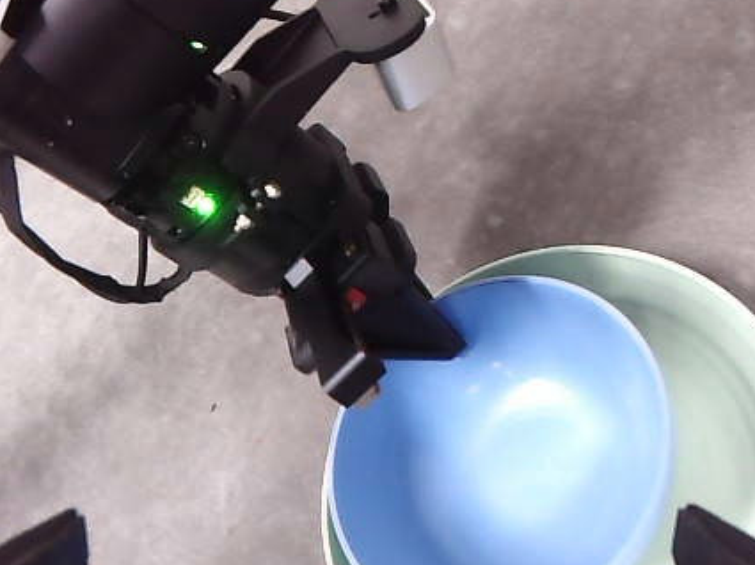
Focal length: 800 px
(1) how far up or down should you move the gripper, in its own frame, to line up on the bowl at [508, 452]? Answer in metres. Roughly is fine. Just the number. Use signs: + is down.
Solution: 0.10
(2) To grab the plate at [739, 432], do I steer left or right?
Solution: right
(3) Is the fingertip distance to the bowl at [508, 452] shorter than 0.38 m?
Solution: yes
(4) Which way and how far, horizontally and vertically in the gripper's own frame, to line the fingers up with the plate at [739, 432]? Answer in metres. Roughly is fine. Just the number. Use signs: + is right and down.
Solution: 0.14, 0.07
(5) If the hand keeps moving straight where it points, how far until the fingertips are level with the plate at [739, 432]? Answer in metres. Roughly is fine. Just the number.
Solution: 0.17
